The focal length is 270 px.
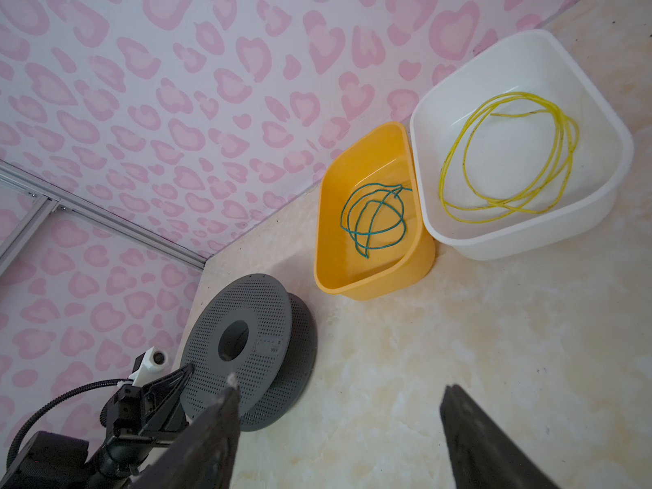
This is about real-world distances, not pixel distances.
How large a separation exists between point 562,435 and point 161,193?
84.5 cm

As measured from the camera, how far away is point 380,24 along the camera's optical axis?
0.416 metres

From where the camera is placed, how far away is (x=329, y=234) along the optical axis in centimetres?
42.9

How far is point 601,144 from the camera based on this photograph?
227 mm

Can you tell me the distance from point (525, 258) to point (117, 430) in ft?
1.691

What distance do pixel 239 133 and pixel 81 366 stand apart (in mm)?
640

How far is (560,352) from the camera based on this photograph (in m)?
0.216

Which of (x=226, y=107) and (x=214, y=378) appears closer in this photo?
(x=214, y=378)

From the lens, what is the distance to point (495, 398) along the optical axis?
233mm

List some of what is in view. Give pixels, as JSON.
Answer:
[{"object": "dark green cable", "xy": [373, 220]}, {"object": "pale yellow cable", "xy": [509, 156]}]

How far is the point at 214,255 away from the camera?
0.943m

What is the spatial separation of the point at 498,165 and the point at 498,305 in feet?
0.536

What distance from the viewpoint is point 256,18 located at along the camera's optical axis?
0.426 meters

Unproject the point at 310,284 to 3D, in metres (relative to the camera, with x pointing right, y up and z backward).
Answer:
(-0.026, -0.066, -0.482)

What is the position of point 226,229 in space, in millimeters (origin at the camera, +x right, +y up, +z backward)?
(-293, 41, -829)

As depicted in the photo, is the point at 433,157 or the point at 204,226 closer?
the point at 433,157

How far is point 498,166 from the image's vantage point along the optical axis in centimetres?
32.3

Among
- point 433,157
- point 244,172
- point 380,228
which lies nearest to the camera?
point 433,157
